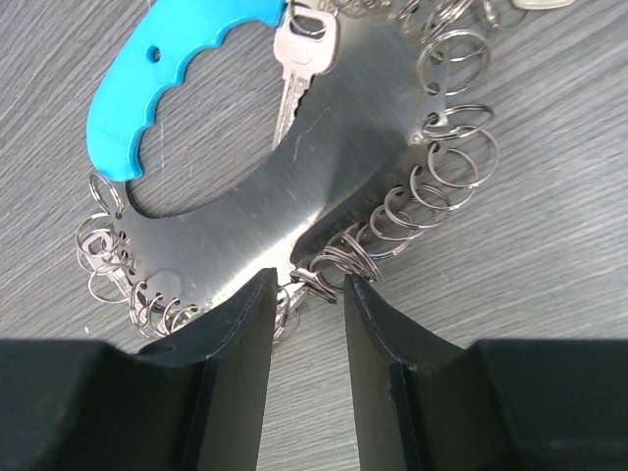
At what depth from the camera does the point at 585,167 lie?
12.4 centimetres

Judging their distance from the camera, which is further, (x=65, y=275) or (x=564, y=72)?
(x=65, y=275)

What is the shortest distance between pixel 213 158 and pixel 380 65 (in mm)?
77

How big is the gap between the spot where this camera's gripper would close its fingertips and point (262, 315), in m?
0.042

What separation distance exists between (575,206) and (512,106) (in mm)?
40

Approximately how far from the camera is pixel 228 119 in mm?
155

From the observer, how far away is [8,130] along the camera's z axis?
19.1cm

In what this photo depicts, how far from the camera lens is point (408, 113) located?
5.15 inches

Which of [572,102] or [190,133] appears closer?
[572,102]

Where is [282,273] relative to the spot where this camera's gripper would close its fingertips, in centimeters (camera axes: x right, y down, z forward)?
(-1.1, -0.2, 1.2)

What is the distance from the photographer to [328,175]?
0.472 ft

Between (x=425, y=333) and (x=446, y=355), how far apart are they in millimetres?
15

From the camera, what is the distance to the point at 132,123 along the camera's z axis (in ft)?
0.537

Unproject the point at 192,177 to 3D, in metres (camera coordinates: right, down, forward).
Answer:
(-0.053, -0.025, 0.167)

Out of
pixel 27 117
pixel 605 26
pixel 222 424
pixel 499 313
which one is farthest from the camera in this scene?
pixel 27 117

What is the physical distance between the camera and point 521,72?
12.2 cm

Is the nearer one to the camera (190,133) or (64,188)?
(190,133)

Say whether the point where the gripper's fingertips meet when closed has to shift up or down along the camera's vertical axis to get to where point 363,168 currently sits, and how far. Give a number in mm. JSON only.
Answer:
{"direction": "up", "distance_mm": 42}

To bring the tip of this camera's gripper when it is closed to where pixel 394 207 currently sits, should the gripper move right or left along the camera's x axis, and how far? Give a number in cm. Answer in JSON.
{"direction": "right", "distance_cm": 3.2}

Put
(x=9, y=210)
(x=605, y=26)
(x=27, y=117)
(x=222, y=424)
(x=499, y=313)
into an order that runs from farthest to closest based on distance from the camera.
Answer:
(x=9, y=210) → (x=27, y=117) → (x=499, y=313) → (x=605, y=26) → (x=222, y=424)

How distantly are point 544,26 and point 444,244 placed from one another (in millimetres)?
76

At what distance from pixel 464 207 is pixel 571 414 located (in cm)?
11.5

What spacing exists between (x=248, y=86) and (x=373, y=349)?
0.114 meters

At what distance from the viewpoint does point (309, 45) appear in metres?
0.136

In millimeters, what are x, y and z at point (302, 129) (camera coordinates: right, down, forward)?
(-5, -40, 144)

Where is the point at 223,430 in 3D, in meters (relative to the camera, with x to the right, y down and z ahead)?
(-0.016, 0.034, 0.067)

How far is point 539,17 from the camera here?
11.6 cm
